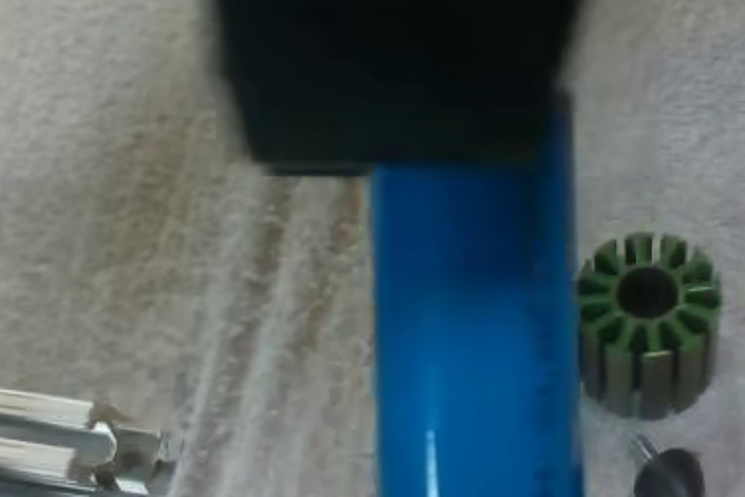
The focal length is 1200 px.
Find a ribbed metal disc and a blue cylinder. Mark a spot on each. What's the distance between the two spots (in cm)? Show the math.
Ribbed metal disc: pixel (650, 292), depth ~ 33.4 cm
Blue cylinder: pixel (474, 240), depth ~ 8.7 cm
Offset across the image ~ 5.8 cm
Depth offset = 33.4 - 8.7 = 24.7 cm
Total distance = sqrt(offset across the image**2 + depth offset**2) = sqrt(5.8**2 + 24.7**2) = 25.4 cm
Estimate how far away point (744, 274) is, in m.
0.37
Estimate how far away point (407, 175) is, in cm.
8.8
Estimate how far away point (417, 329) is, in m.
0.09
